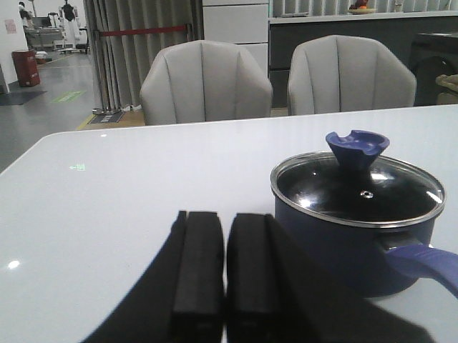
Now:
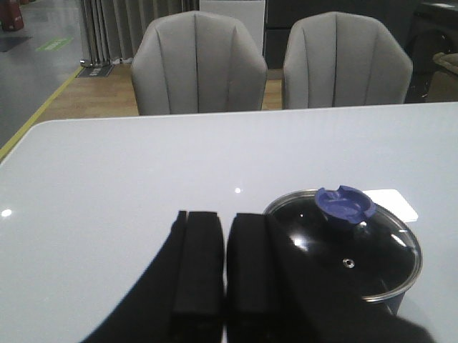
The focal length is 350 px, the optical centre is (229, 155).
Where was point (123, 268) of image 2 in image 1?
[131, 240]
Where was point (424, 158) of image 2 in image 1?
[437, 145]
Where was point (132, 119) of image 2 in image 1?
[138, 129]
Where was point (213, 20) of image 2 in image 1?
[218, 47]
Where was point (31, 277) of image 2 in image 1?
[35, 250]
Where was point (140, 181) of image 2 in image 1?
[149, 173]
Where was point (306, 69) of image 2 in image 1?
[311, 88]
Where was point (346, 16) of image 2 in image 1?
[346, 37]
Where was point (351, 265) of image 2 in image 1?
[370, 196]
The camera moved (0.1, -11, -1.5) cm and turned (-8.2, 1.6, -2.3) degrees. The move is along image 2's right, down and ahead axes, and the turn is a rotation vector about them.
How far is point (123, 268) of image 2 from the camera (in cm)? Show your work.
In image 1: (131, 240)
Lens distortion: small
Corrected for the turn = (131, 240) rotated by (8.2, -1.6, 2.3) degrees = (120, 185)
Shift in y = 185 - 268 = -83 px
Pixels from centre = 185 - 155 = 30 px
Depth = (focal length * move down - pixels from centre * move ahead) / shift = (350 * (-11) - 30 * (-1.5)) / (-83) = (-3850 - (-45)) / (-83) = -3805 / (-83) = 45.8 cm
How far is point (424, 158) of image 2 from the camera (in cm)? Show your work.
In image 1: (437, 145)
Lens distortion: small
Corrected for the turn = (437, 145) rotated by (8.2, -1.6, 2.3) degrees = (428, 103)
Shift in y = 103 - 158 = -55 px
Pixels from centre = 103 - 155 = -52 px
Depth = (focal length * move down - pixels from centre * move ahead) / shift = (350 * (-11) - (-52) * (-1.5)) / (-55) = (-3850 - 78) / (-55) = -3928 / (-55) = 71.4 cm
